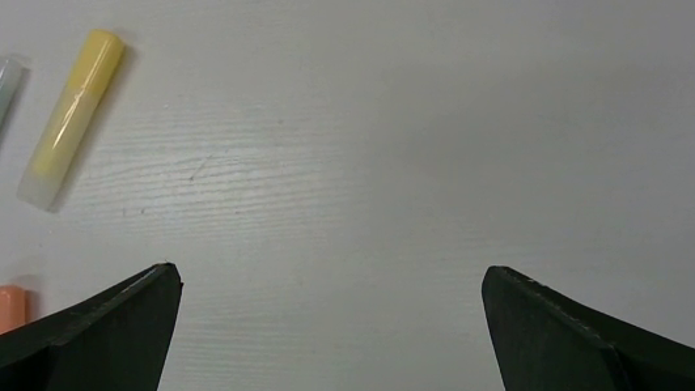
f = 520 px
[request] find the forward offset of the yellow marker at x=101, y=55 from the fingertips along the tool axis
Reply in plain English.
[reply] The forward distance from the fingertips along the gripper's pointing direction to the yellow marker at x=101, y=55 is 7.6 in.
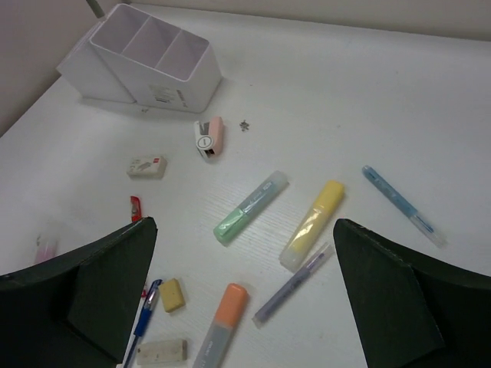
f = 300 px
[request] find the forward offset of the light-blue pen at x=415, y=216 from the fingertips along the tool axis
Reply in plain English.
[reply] The forward distance from the fingertips along the gripper's pointing direction to the light-blue pen at x=415, y=216 is 4.4 in.
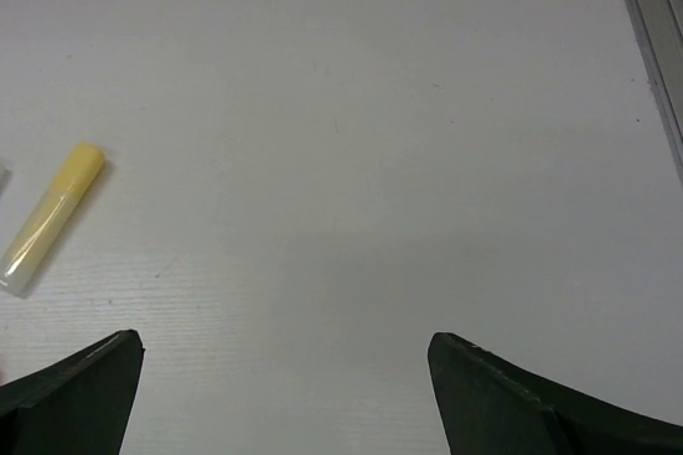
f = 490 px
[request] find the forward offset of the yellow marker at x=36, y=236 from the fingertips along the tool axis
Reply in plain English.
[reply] The forward distance from the fingertips along the gripper's pointing direction to the yellow marker at x=36, y=236 is 6.0 in.
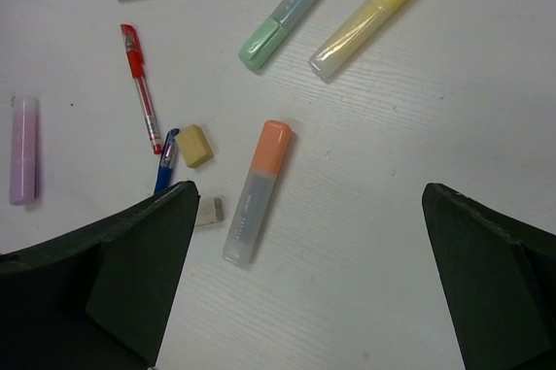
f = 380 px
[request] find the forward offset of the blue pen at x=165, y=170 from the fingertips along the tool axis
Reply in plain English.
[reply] The forward distance from the fingertips along the gripper's pointing direction to the blue pen at x=165, y=170 is 4.6 in.
